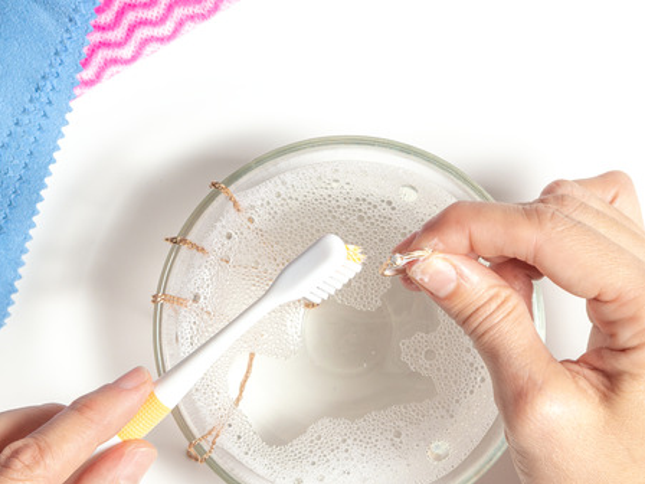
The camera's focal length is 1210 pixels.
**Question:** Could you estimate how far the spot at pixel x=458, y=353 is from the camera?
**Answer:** about 475 mm

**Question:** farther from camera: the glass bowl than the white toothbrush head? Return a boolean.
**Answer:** true

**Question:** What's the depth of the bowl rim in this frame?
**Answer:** about 460 mm

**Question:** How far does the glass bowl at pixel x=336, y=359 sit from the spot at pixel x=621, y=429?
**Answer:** about 123 mm

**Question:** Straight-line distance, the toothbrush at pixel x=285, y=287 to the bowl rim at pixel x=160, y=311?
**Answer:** about 63 mm

